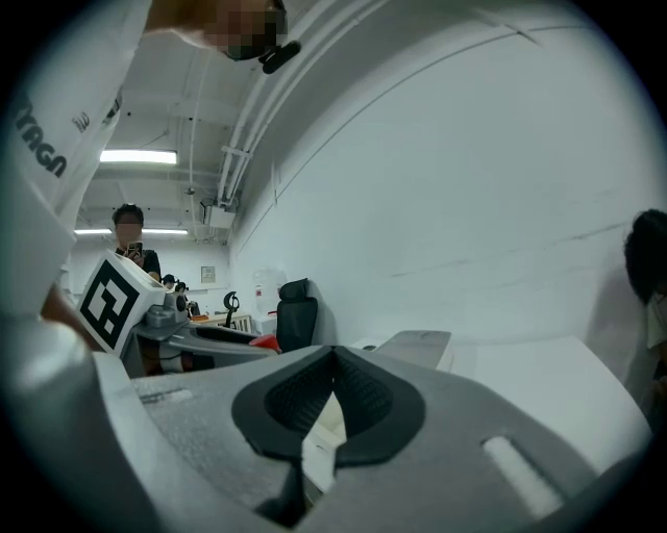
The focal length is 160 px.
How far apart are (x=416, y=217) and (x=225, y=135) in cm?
307.7

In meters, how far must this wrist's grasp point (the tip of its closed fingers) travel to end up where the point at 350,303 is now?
0.807

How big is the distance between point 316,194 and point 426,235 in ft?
2.798

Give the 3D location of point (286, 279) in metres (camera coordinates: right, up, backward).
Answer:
(-0.472, -0.121, -1.490)

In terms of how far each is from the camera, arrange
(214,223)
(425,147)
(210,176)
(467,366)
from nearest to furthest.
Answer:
1. (467,366)
2. (425,147)
3. (210,176)
4. (214,223)

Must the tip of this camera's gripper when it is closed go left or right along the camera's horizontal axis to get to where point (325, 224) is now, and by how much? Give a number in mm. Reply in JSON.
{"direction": "left", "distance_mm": 54}

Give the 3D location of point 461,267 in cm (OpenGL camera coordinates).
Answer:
(46.7, 0.0, -49.1)

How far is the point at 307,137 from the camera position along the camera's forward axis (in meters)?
1.229

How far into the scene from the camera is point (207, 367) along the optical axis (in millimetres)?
95

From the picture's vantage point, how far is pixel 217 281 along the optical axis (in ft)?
13.980

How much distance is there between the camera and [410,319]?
2.092 ft

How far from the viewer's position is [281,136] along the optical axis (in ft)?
5.413

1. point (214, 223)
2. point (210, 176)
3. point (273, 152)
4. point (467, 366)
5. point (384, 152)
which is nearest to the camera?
point (467, 366)

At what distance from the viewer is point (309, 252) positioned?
1189 mm

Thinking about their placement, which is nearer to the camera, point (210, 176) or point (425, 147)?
point (425, 147)

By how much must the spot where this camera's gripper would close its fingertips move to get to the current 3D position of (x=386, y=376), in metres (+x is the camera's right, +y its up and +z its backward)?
(0.032, 0.000, 0.041)

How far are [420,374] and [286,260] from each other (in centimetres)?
150.9

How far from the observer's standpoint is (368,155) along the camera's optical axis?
30.53 inches

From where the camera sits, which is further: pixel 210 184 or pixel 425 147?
pixel 210 184

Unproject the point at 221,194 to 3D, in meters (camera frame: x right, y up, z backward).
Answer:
(-1.874, 1.212, -2.145)

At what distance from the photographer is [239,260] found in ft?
10.398

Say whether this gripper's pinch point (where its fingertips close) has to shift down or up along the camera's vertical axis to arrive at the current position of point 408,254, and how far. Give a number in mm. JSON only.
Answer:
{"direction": "up", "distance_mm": 108}

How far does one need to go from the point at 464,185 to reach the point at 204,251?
588.7 centimetres

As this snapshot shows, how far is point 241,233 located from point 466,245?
355.1cm

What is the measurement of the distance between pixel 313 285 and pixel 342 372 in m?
1.082

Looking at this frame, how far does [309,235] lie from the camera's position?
1186mm

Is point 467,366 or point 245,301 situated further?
point 245,301
